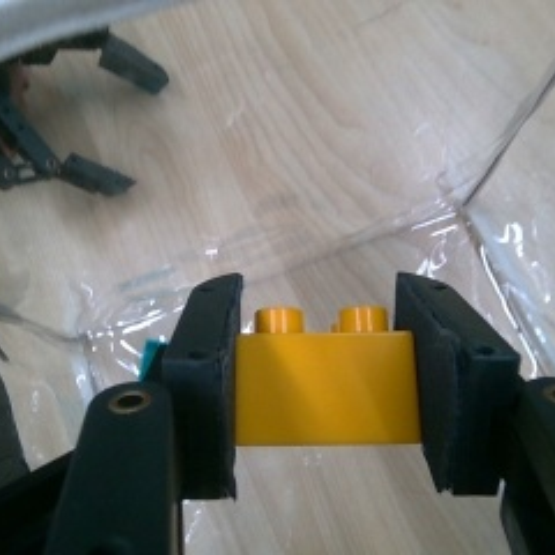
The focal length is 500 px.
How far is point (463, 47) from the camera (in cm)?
31.4
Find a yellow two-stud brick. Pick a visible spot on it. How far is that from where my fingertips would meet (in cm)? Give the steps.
Where the fingertips would meet: at (316, 307), depth ≈ 11.2 cm
Yellow two-stud brick: at (327, 387), depth ≈ 8.8 cm
Forward = object depth - fingertip depth = 8.8 - 11.2 = -2.4 cm
Right of the fingertips ≈ 0.0 cm
Down from the fingertips ≈ 1.3 cm
Straight-line distance = sqrt(forward^2 + right^2 + down^2) = sqrt((-2.4)^2 + 0.0^2 + 1.3^2) = 2.7 cm
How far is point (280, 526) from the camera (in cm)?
25.1
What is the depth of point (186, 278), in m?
0.292
